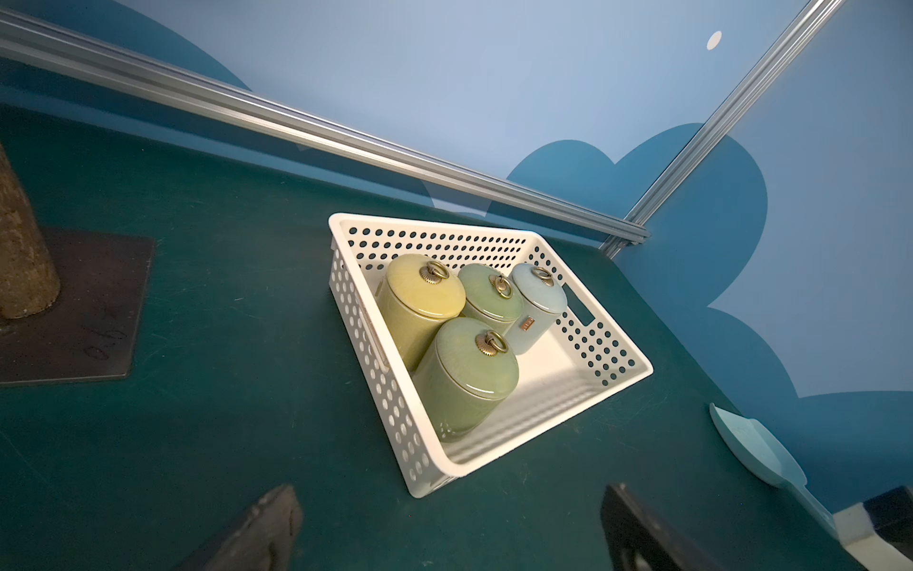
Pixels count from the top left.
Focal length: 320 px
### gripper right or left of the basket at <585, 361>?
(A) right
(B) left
B

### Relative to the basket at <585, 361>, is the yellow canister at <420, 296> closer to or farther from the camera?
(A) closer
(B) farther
A

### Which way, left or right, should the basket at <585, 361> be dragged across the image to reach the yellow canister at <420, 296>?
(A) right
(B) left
B

